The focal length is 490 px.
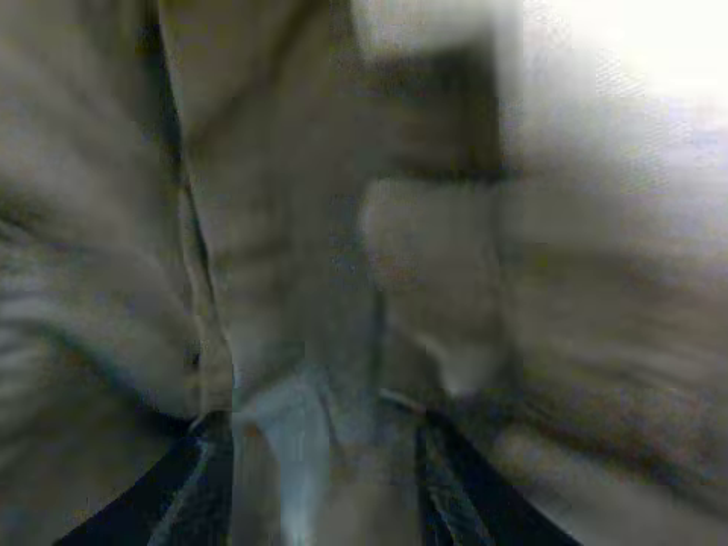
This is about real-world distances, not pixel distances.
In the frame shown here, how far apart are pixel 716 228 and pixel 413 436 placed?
0.218ft

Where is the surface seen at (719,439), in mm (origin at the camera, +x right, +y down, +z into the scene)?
(55, 26, 81)

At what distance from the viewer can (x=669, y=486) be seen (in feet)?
0.28

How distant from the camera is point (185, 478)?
65 millimetres

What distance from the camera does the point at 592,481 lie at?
9.2cm

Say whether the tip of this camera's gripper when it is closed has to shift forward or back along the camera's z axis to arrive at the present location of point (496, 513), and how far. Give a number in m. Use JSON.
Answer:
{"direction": "back", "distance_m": 0.033}

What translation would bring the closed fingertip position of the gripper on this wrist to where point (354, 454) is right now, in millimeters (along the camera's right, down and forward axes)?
(5, 8, 20)

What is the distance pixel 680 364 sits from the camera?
0.268ft

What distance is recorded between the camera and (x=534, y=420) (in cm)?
9.6

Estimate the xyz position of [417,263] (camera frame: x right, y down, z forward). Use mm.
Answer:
(10, -2, 99)

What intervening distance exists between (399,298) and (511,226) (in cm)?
2.6

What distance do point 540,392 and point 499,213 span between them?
0.03 metres

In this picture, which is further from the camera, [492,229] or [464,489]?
[492,229]

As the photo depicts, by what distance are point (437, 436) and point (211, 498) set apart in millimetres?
38

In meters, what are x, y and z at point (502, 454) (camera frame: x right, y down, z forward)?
(0.027, 0.036, 0.100)

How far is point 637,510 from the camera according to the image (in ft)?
0.29

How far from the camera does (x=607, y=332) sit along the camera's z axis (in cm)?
8.6

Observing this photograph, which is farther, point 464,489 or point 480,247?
point 480,247

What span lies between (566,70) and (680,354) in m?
0.05

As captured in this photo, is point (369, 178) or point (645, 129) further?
point (369, 178)

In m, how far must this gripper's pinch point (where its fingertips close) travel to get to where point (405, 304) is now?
0.03

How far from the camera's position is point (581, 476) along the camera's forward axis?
93mm

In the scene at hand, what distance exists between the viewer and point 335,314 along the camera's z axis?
0.11 metres

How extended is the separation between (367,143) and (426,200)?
0.68 inches
